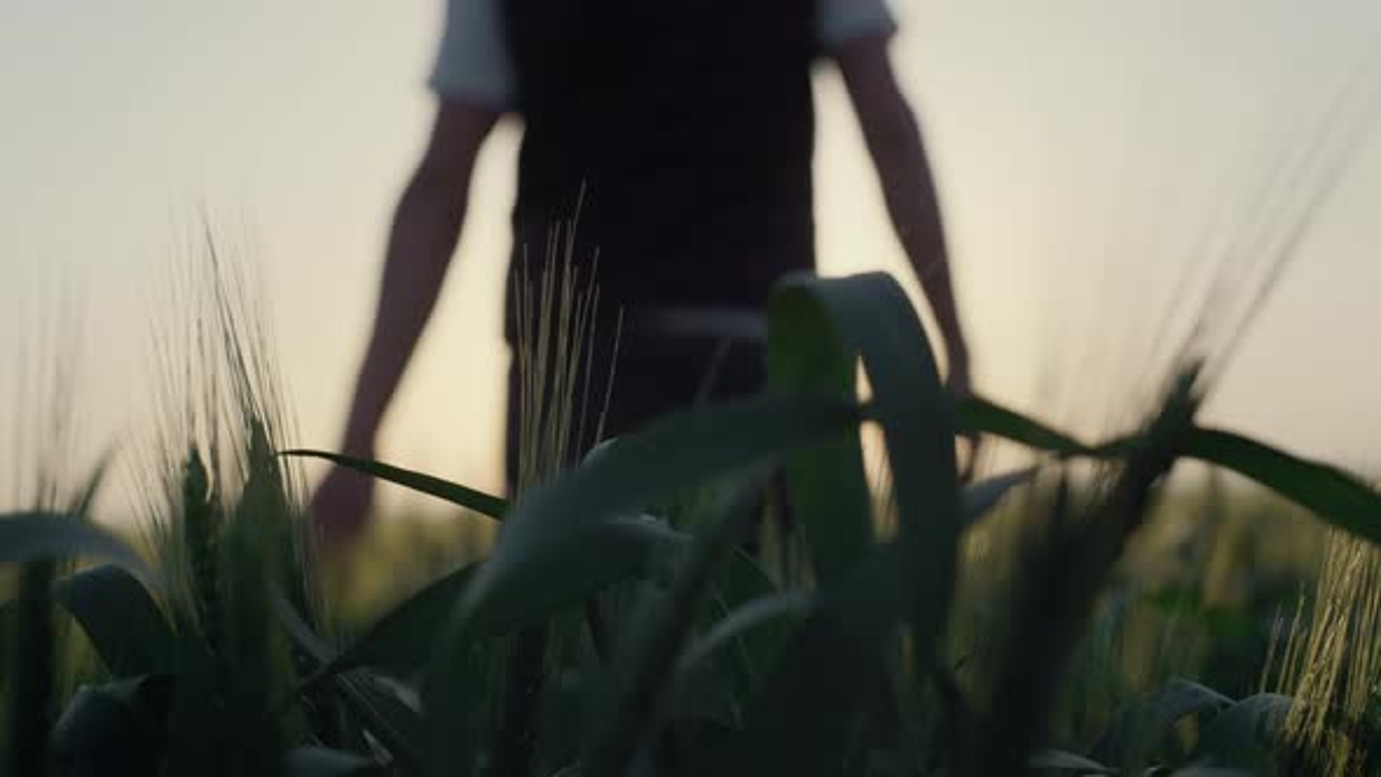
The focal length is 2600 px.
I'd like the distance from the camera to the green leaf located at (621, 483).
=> about 35.9 in
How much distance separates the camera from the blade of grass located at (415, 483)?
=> about 43.9 in
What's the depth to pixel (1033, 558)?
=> about 34.9 in
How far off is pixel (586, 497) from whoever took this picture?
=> about 36.0 in
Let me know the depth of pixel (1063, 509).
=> about 35.3 in
